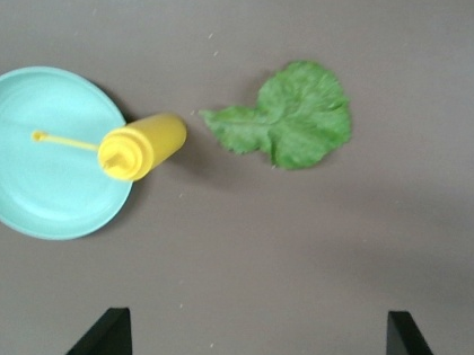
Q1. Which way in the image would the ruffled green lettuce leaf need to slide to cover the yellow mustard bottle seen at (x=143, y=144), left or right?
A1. Left.

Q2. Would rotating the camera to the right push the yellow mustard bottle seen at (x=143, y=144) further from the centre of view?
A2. Yes.

